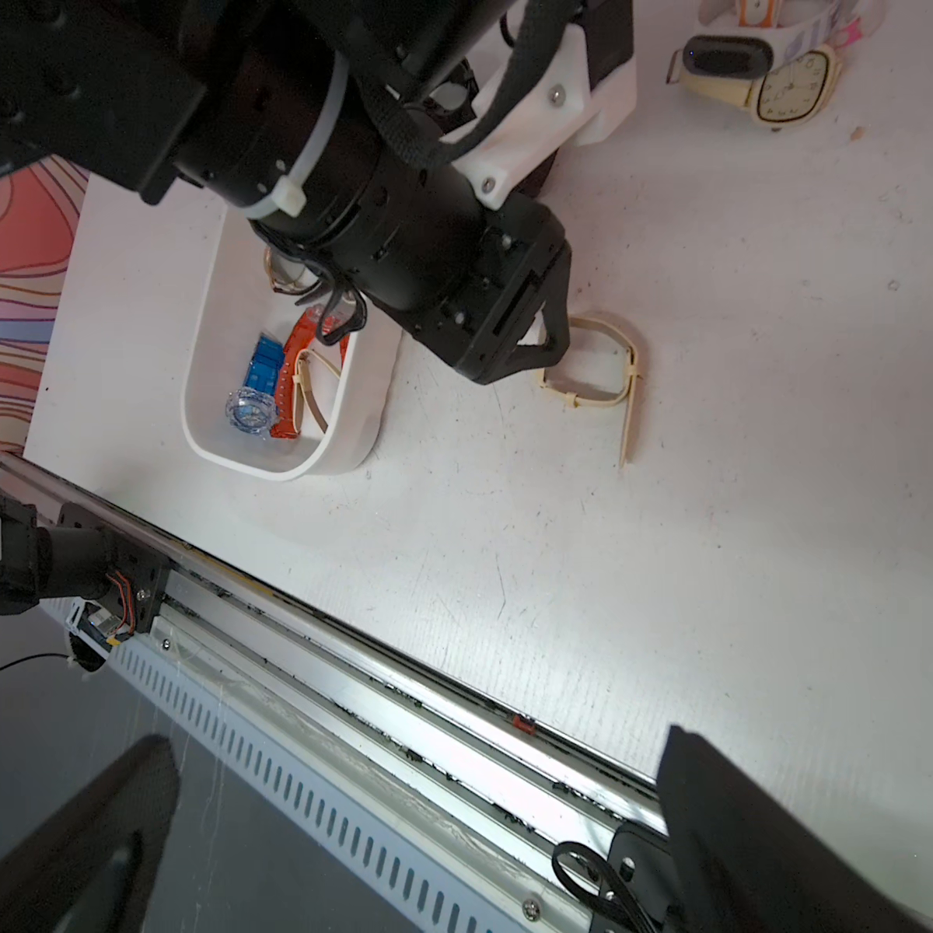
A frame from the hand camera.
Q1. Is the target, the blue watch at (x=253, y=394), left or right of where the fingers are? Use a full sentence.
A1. To line up with the blue watch at (x=253, y=394), the gripper must shift left.

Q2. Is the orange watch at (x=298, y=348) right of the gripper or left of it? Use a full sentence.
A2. Relative to the end effector, the orange watch at (x=298, y=348) falls on the left.

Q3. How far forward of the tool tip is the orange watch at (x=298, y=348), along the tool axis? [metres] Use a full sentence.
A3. Counting only the direction the gripper points, the orange watch at (x=298, y=348) is ahead of the jaw tips by 0.349 metres.

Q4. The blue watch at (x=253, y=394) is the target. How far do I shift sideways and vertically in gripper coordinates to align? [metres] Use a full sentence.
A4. In the gripper frame, pointing the fingers straight at the blue watch at (x=253, y=394) calls for a shift of 0.136 metres to the left and 0.045 metres down.

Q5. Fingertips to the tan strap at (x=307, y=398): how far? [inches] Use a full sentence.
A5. The tan strap at (x=307, y=398) is located 13.5 inches from the end effector's fingertips.

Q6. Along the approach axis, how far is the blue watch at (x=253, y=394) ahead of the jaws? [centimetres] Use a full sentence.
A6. Moving straight along its axis, the tool tip reaches the level of the blue watch at (x=253, y=394) after 31.4 centimetres.

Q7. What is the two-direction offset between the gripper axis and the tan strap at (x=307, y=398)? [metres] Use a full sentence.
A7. The alignment correction needed for the tan strap at (x=307, y=398) in the gripper frame is 0.098 metres to the left and 0.051 metres down.

